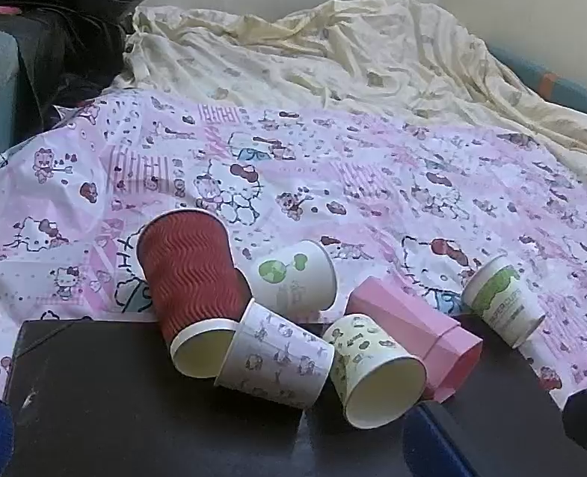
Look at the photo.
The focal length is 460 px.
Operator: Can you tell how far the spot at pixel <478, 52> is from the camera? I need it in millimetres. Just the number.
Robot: 1440
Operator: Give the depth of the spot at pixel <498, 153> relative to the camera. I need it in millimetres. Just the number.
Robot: 968
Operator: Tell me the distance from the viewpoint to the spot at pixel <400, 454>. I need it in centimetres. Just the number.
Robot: 31.8
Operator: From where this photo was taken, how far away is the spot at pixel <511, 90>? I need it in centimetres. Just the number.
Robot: 126.5
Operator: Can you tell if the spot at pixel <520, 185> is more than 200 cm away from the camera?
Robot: No
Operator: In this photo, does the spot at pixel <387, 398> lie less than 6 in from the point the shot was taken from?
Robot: No
